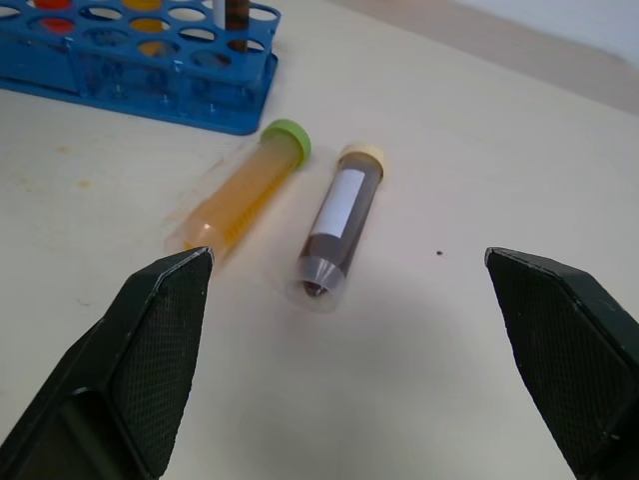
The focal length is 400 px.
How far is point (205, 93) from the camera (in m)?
0.295
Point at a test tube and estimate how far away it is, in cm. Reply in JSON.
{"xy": [322, 265], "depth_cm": 20.3}
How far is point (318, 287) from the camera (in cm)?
20.6
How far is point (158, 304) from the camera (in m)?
0.069
